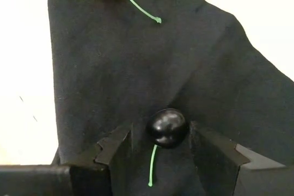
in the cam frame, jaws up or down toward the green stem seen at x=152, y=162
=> Down
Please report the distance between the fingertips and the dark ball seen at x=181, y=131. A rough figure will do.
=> 1 centimeter
